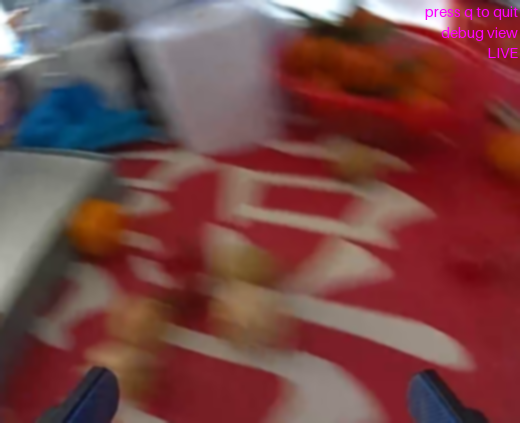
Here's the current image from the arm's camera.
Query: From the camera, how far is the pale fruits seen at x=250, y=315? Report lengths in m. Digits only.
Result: 0.140
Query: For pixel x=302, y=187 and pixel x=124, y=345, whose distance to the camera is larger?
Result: pixel x=302, y=187
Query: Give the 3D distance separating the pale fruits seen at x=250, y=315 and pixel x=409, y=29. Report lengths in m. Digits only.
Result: 0.283
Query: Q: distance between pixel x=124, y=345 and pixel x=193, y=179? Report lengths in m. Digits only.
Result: 0.127
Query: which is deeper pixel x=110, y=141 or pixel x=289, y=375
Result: pixel x=110, y=141
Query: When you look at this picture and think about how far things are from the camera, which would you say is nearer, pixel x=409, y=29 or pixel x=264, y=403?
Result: pixel x=264, y=403
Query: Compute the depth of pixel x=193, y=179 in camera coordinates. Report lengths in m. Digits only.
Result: 0.243
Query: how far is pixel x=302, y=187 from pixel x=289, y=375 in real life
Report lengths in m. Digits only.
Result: 0.116
